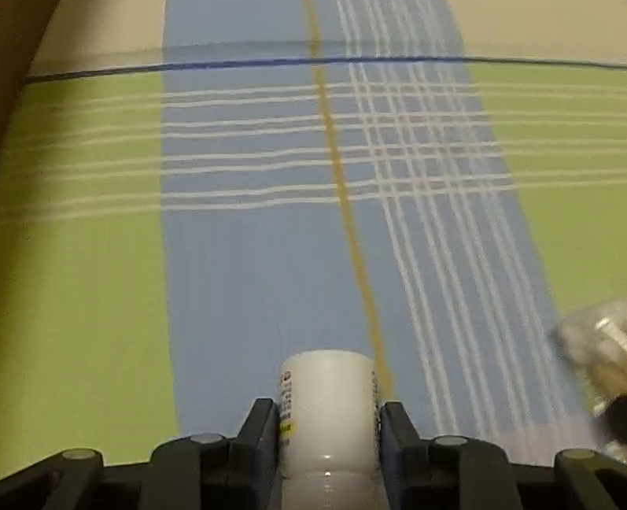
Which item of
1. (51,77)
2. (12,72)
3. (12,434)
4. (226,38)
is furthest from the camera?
(226,38)

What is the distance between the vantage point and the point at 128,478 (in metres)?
0.10

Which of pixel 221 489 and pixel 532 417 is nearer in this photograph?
pixel 221 489

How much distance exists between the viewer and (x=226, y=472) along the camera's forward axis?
4.16 inches

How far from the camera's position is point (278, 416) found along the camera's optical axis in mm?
143

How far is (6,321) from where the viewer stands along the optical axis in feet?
0.61

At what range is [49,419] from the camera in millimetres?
174

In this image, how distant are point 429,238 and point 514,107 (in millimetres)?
91

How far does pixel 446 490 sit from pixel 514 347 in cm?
12.4

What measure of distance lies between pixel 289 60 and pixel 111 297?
13.3 centimetres

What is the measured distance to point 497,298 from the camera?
0.710 feet

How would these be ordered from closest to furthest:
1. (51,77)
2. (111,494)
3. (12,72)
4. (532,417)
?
(111,494), (532,417), (12,72), (51,77)

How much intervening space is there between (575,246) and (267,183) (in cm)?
13.2

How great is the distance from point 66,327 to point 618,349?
0.19 m

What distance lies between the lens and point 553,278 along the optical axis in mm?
224

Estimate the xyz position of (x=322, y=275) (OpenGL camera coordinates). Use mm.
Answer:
(3, -7, -212)

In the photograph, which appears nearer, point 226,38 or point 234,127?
point 234,127

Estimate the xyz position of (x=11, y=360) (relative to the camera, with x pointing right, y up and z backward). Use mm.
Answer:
(-105, -35, -181)

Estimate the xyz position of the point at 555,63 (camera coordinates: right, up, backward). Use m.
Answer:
(0.129, 0.104, -0.284)

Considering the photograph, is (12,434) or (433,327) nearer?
(12,434)

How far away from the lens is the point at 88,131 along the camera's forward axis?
8.95 inches

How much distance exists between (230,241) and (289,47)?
0.10 metres

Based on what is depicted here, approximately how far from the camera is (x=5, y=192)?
21.0 cm
